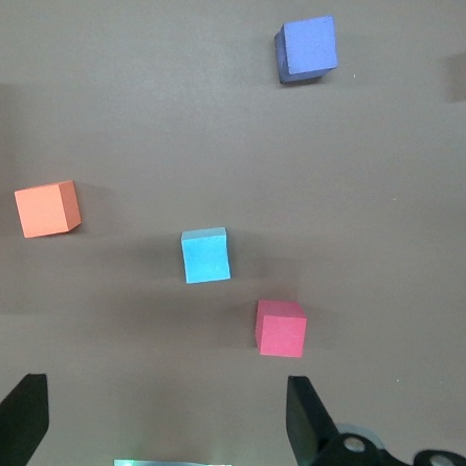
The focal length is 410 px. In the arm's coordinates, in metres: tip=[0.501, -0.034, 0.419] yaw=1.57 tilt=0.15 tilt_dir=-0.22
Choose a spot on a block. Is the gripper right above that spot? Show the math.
Block: at (48, 208)
Where the gripper would land: (196, 206)
Gap right in the picture: about -0.189 m
Gap up in the picture: about 0.012 m
Picture right, in the arm's axes = (cos(yaw), sin(yaw)) = (cos(1.57), sin(1.57)) = (0.001, 1.000)
Picture up, in the arm's axes = (-sin(yaw), cos(yaw)) = (-1.000, 0.001)
Move = gap right * picture right + gap up * picture up = -0.189 * (0.001, 1.000) + 0.012 * (-1.000, 0.001) = (-0.012, -0.189) m
New position = tip + move = (0.501, -0.034) + (-0.012, -0.189) = (0.489, -0.223) m
Length of the move = sqrt((-0.012)^2 + (-0.189)^2) = 0.189 m
Lined up (within 0.02 m)? 0.189 >= 0.02, so no
